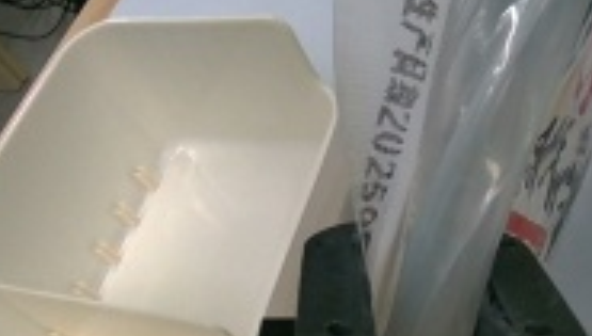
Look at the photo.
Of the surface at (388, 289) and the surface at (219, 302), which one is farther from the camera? the surface at (219, 302)
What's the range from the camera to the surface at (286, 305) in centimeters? 28.8 cm
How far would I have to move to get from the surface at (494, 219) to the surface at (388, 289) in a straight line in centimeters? 1.6 cm
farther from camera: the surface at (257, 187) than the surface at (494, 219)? yes
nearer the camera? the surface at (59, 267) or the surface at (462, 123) the surface at (462, 123)
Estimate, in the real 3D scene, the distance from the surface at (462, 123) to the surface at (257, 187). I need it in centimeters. 30.4 cm
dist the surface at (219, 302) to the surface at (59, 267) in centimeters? 8.4 cm
